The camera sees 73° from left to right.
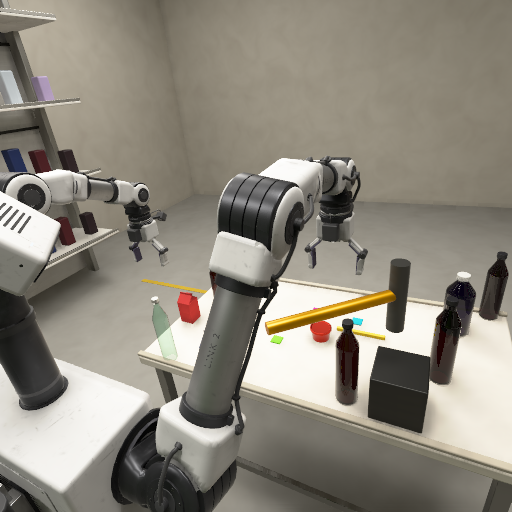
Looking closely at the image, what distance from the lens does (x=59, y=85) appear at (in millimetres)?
4129

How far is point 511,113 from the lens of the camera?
13.479 feet

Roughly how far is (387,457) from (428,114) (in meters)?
4.22

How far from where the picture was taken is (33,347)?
48.9cm

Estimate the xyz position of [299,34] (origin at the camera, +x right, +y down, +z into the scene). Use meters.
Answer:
(0.591, -3.009, 4.721)

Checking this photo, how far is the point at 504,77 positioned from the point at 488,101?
10.66 inches

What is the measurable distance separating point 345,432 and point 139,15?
231.88 inches

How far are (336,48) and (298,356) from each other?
458.5cm

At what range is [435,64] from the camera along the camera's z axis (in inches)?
166.12

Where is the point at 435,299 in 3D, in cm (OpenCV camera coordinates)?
(151.4, 36.7, 293.2)

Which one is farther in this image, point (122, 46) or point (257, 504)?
point (122, 46)

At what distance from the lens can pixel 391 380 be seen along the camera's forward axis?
1.03m

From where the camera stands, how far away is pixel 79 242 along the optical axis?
344.6 cm

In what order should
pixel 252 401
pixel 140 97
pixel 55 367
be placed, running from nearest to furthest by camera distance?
pixel 55 367
pixel 252 401
pixel 140 97

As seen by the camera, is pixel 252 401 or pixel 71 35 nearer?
pixel 252 401

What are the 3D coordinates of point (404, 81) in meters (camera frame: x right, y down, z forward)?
(1.894, -2.226, 4.433)

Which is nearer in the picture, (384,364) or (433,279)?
(384,364)

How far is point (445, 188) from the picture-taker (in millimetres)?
4765

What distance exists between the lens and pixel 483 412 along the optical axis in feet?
3.58

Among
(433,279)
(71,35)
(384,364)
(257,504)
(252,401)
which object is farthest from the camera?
(71,35)

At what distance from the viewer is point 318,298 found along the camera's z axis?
1746 millimetres

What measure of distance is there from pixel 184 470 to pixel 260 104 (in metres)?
5.59

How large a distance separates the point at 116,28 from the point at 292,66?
8.081 ft
